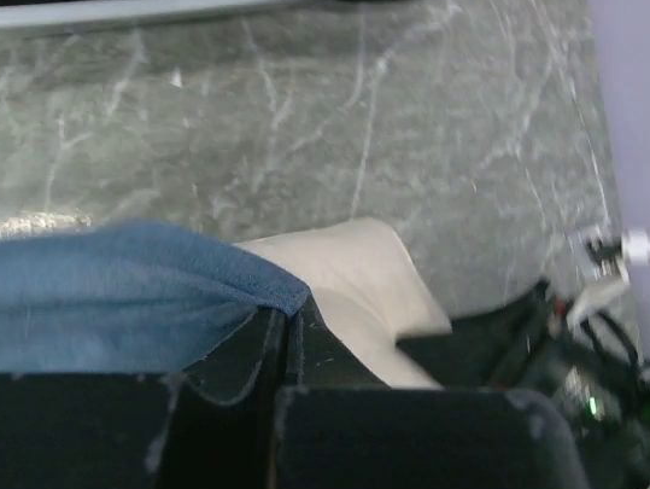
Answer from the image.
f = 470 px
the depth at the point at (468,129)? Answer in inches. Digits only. 23.2
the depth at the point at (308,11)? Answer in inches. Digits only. 20.2
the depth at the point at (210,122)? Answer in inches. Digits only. 18.3
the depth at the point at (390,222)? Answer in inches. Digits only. 21.2
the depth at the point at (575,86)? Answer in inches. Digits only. 26.4
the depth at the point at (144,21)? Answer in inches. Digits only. 17.3
